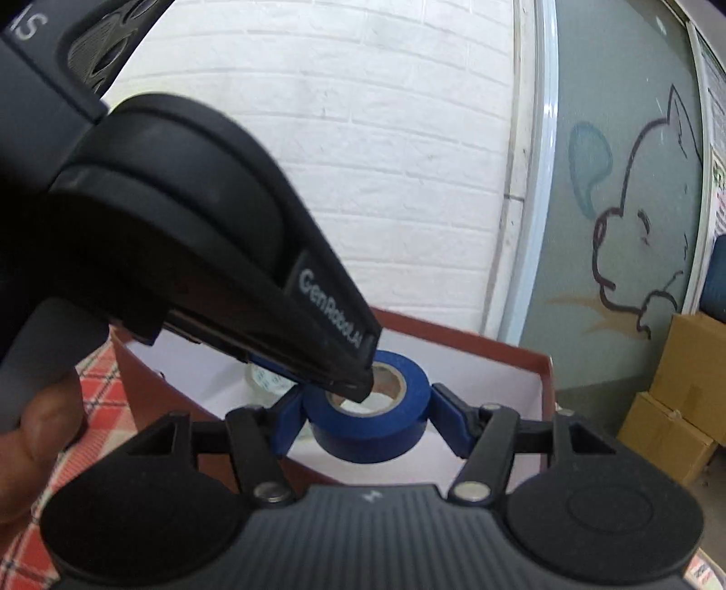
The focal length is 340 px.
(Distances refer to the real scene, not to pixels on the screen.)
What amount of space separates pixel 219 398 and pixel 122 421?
0.343 ft

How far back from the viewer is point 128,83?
1.126 ft

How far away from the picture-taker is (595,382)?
0.799m

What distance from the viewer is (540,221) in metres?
0.562

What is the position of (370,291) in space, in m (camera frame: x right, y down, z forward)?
(-0.003, -0.036, 0.571)

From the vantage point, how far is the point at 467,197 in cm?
55.7

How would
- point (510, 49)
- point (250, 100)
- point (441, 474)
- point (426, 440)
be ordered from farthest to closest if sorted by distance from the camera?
point (510, 49)
point (250, 100)
point (426, 440)
point (441, 474)

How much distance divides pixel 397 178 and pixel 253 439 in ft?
1.680

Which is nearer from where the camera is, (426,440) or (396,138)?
(426,440)

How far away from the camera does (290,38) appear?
0.395m

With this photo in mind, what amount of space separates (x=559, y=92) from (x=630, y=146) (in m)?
0.280

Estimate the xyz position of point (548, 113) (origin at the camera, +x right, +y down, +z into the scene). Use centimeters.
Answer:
(33.4, -37.9, 49.4)

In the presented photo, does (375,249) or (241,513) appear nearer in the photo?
(241,513)

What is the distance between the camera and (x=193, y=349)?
0.267 meters

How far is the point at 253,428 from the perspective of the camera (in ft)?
0.266

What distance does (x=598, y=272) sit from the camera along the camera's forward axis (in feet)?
2.186

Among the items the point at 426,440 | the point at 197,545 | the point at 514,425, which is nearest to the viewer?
the point at 197,545

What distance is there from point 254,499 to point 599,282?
33.53 inches

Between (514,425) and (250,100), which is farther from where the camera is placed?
(250,100)

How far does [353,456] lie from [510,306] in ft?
1.884

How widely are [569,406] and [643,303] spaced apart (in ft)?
1.271

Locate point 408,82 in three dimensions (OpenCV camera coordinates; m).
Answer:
(0.060, -0.383, 0.465)

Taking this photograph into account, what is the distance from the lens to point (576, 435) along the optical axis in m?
0.077
